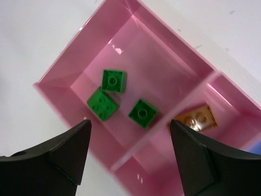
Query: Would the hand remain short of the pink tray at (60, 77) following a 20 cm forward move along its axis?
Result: No
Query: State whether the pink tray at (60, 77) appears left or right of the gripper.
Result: I'd say left.
